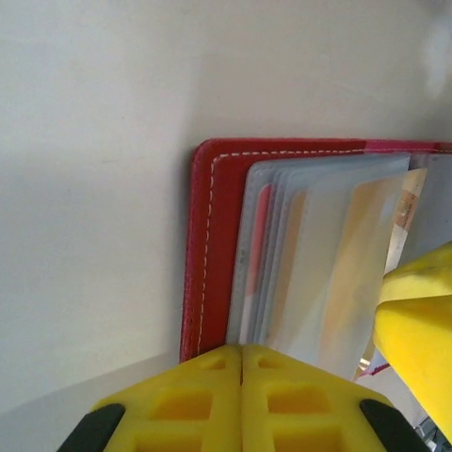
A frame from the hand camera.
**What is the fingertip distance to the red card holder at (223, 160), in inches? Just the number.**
2.0

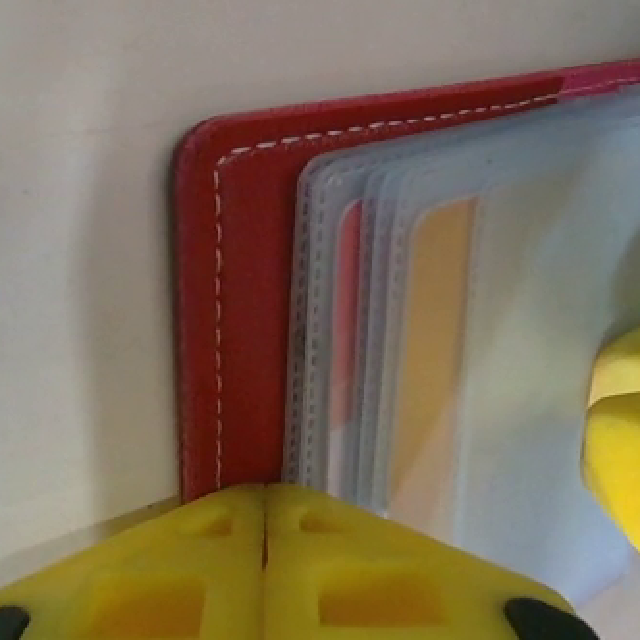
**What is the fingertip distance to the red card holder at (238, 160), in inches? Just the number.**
1.8

